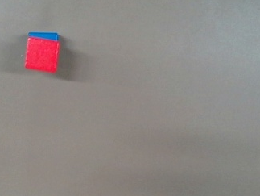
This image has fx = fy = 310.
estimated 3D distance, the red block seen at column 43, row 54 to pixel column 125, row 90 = 0.182 meters
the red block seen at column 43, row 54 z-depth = 0.506 meters
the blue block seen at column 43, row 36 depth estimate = 0.523 meters
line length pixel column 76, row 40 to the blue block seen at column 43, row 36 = 0.078 meters
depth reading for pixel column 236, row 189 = 0.693 meters
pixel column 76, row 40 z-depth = 0.586 meters
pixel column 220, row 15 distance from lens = 0.625 meters
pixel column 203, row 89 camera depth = 0.644 meters
